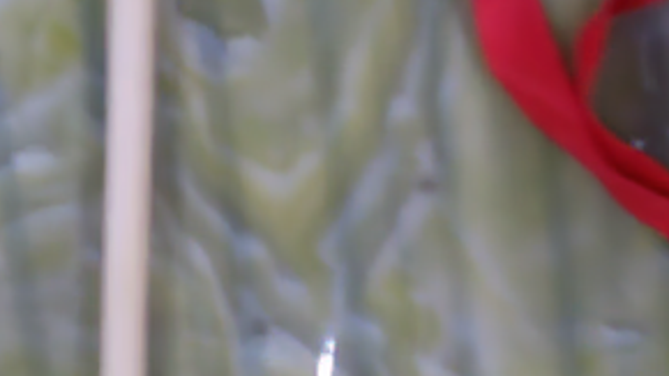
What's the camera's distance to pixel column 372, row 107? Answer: Estimated at 37.6 centimeters.
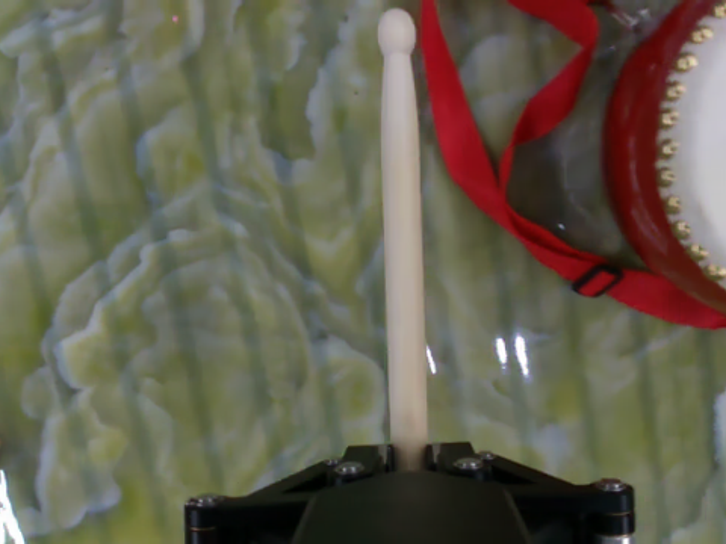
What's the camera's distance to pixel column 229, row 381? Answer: Estimated at 43.1 centimeters.
